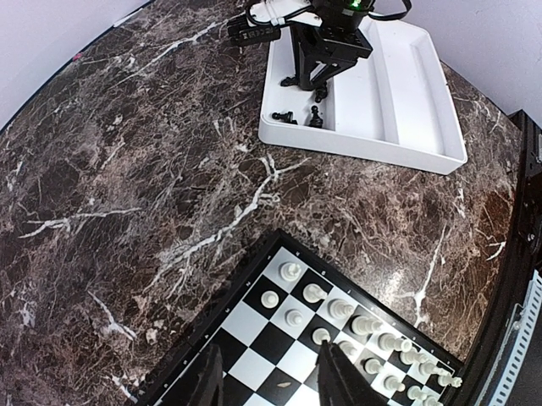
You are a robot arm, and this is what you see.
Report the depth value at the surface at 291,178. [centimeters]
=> 31.9 centimeters
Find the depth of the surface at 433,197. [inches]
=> 13.0 inches
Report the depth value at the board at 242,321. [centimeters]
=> 25.1 centimeters
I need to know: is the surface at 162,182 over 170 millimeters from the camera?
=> Yes
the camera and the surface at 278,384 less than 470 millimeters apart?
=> Yes
